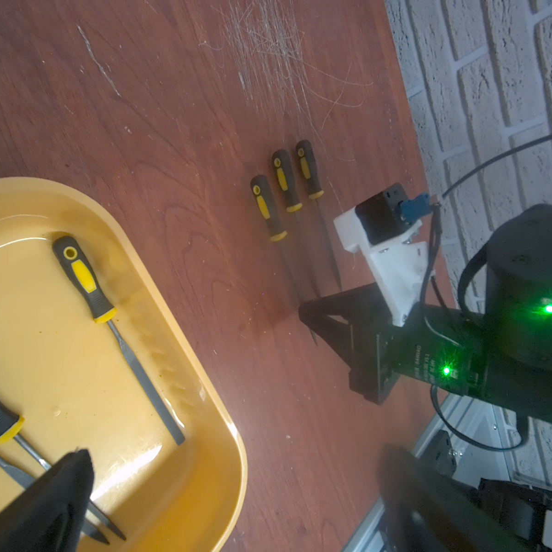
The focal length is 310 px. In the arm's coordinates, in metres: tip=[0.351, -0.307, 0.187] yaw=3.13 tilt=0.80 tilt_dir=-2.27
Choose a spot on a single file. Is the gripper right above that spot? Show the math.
Single file: pixel (90, 283)
Spot straight below the gripper: (116, 377)
Offset right in the picture ~ -0.024 m
Offset up in the picture ~ 0.065 m
Picture right, in the arm's axes = (cos(yaw), sin(yaw)) = (cos(3.13), sin(3.13)) = (-1.000, 0.012)
Picture up, in the arm's axes = (-sin(yaw), cos(yaw)) = (-0.012, -1.000)
Move = offset right * picture right + offset up * picture up = -0.024 * (-1.000, 0.012) + 0.065 * (-0.012, -1.000) = (0.023, -0.065) m
Goal = tip + move = (0.351, -0.307) + (0.023, -0.065) = (0.374, -0.372) m
Length of the move = sqrt(0.023**2 + (-0.065)**2) = 0.069 m
Lined up (within 0.02 m)? 0.069 >= 0.02, so no
